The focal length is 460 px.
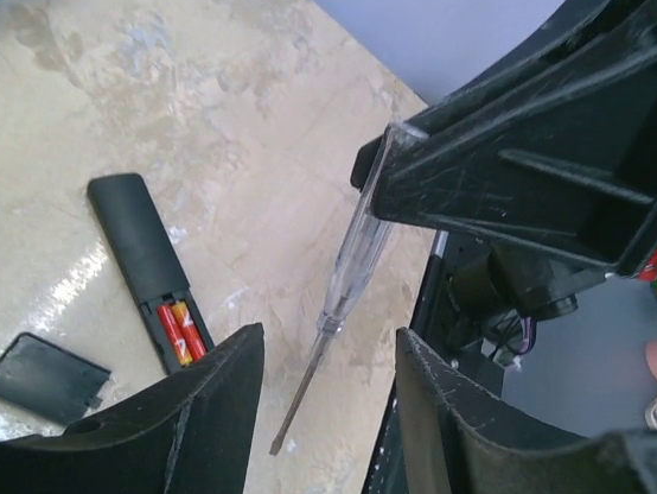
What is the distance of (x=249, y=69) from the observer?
1.531 feet

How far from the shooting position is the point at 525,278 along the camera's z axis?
0.382 meters

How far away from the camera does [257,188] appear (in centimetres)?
41.6

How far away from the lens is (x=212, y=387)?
3.76 inches

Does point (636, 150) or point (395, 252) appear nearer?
point (636, 150)

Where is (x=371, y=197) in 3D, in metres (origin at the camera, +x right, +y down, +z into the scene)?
(0.012, -0.013, 0.125)

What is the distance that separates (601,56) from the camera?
114 mm

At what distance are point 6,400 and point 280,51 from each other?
0.399m

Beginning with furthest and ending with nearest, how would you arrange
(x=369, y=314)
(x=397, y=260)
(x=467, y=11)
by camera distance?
(x=467, y=11) > (x=397, y=260) > (x=369, y=314)

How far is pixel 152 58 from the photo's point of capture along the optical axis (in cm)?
41.0

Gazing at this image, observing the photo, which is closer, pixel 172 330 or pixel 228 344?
pixel 228 344

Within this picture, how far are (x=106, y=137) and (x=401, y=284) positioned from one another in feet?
0.951

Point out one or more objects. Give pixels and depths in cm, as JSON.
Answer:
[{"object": "screwdriver", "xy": [348, 271], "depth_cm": 13.9}, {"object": "black remote control", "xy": [144, 244], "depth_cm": 33.0}]

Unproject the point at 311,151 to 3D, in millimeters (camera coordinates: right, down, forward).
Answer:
(-17, -95, 468)

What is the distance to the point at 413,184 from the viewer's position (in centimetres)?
11.9

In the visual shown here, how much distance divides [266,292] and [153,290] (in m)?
0.091

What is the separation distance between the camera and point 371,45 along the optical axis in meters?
0.620

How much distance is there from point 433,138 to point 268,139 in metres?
0.341
